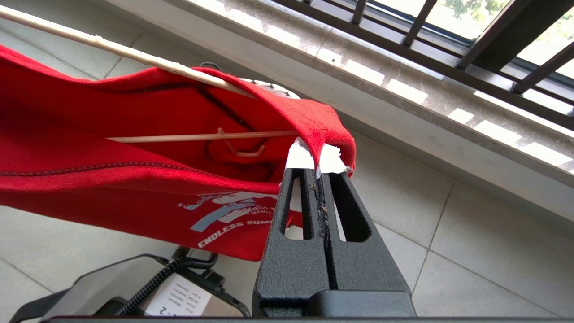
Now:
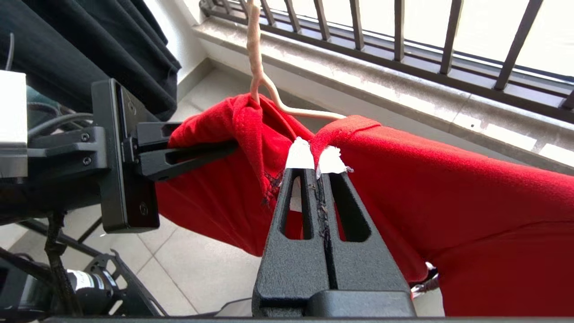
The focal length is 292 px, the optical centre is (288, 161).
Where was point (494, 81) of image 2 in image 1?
[351, 15]
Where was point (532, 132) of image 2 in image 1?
[380, 68]
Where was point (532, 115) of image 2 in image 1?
[381, 51]
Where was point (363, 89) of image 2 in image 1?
[227, 17]
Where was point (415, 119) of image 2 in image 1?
[282, 53]
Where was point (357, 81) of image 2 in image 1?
[220, 7]
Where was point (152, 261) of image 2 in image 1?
out of view
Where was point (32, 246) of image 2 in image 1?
out of view
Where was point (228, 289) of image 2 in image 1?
[89, 257]
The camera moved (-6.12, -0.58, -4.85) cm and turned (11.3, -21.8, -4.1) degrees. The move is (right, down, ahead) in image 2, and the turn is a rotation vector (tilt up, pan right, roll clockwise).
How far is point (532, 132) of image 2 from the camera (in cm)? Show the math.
Match in image 1: (380, 68)
Lens distortion: small
Corrected for the turn = (380, 68) rotated by (-11.3, 21.8, 4.1) degrees = (525, 128)
Parallax in x = 525 - 532 = -7 px, too small to triangulate
Depth ≈ 65.2 cm
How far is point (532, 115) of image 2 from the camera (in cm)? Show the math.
Match in image 1: (381, 51)
Lens distortion: small
Corrected for the turn = (381, 51) rotated by (-11.3, 21.8, 4.1) degrees = (525, 109)
Parallax in x = 525 - 532 = -7 px, too small to triangulate
Depth ≈ 67.0 cm
